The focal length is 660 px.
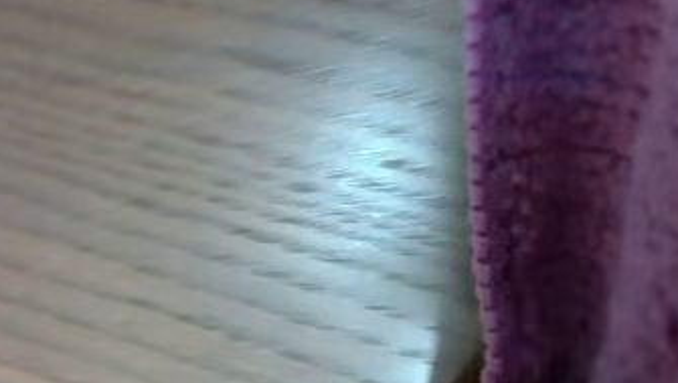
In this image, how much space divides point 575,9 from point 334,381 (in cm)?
6.1

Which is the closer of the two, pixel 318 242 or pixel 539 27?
pixel 539 27

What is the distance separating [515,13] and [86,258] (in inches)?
2.84

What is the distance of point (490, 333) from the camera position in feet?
0.260

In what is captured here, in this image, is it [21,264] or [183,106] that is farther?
[21,264]

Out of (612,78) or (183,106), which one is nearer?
(612,78)

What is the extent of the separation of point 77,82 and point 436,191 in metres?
0.048

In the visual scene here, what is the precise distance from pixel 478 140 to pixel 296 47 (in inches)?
0.92

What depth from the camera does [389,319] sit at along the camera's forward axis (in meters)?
0.088

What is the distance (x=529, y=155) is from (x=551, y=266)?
0.046 feet

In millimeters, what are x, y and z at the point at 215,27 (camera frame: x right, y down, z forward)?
(-14, -19, 81)

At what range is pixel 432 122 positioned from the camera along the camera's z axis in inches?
2.96

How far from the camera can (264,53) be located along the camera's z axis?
8.0cm

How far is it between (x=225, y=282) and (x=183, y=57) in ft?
0.103

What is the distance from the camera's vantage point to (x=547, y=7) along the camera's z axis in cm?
6.6

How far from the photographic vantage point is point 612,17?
6.4 centimetres

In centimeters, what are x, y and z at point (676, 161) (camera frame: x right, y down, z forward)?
(3.5, -0.3, 6.5)

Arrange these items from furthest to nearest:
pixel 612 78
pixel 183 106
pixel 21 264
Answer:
pixel 21 264
pixel 183 106
pixel 612 78

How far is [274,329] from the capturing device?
0.316ft

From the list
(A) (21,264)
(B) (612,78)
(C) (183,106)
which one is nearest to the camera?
(B) (612,78)

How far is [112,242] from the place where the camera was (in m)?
0.101

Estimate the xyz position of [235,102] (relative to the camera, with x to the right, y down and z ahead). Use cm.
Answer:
(-1.2, -1.1, 8.4)

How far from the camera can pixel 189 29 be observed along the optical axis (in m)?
0.082
